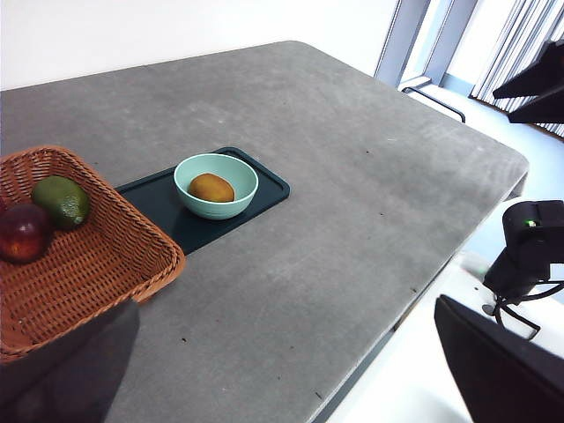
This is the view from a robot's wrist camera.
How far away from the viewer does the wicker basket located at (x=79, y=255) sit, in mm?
489 mm.

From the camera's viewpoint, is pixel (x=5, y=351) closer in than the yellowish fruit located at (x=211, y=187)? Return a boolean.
True

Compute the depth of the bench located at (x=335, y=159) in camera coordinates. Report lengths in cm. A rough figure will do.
79 cm.

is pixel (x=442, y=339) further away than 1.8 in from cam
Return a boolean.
True

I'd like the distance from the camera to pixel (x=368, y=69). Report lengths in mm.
1846 mm.

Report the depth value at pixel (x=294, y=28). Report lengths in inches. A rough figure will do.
50 in.

